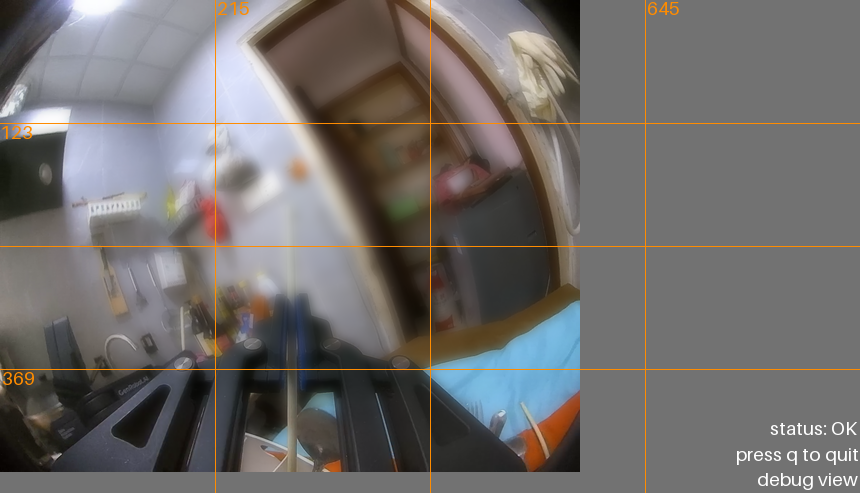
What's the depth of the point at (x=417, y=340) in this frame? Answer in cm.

Close to 33.9 cm.

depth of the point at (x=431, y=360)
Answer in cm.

That's 25.7 cm.

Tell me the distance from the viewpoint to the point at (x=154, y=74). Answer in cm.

The depth is 87.1 cm.

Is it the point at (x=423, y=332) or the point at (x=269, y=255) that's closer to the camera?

the point at (x=269, y=255)

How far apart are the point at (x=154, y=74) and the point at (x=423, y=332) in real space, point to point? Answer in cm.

Just about 257.1 cm.

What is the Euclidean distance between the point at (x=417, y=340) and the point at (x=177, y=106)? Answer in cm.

I'd say 141.9 cm.

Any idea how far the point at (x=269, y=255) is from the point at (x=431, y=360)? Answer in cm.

My estimate is 63.3 cm.

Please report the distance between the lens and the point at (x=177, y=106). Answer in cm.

96.5 cm, roughly.

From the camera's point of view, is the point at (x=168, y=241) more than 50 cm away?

yep

